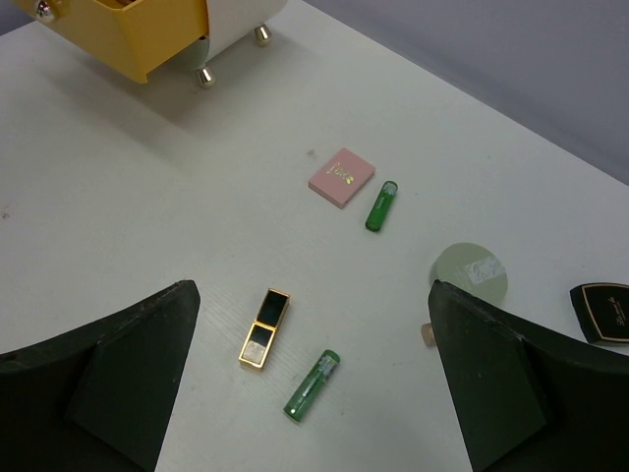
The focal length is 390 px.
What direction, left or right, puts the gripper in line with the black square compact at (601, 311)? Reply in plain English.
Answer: Aligning the TCP with the black square compact at (601, 311) requires a shift to the right.
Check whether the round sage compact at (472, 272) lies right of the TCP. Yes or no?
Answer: Yes
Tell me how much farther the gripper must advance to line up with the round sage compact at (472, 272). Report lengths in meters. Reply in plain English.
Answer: The gripper's remaining advance to be level with the round sage compact at (472, 272) is 0.153 m.
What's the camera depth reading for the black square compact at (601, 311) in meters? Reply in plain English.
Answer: The black square compact at (601, 311) has a depth from the camera of 0.404 m.
